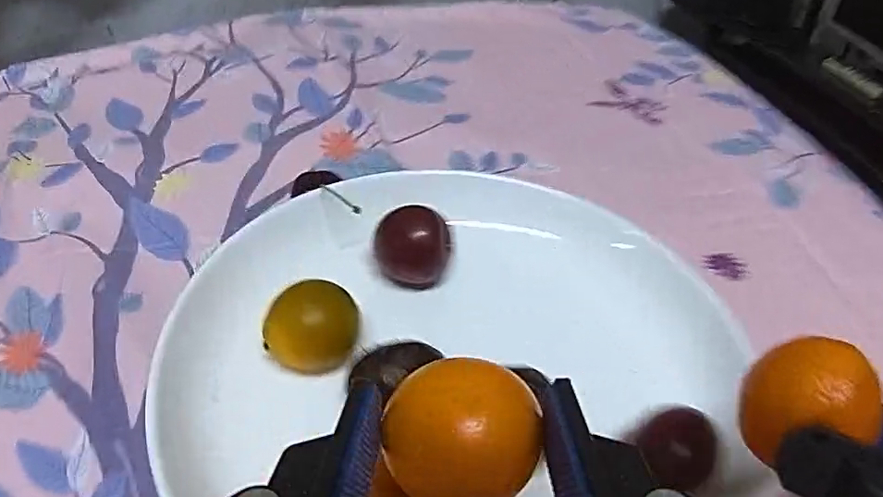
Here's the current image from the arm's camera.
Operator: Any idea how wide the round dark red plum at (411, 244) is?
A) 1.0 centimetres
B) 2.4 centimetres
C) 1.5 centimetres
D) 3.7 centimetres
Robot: D) 3.7 centimetres
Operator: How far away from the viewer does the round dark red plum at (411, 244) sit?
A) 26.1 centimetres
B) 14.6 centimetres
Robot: A) 26.1 centimetres
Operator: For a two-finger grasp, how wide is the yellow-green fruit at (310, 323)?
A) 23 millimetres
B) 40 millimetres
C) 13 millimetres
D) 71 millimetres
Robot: B) 40 millimetres
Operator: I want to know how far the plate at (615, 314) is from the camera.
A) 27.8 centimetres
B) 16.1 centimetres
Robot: A) 27.8 centimetres
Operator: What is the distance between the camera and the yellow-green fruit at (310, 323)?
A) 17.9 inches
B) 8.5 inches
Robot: B) 8.5 inches
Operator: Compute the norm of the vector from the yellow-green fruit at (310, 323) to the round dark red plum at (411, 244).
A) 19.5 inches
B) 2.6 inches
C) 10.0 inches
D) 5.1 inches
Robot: B) 2.6 inches
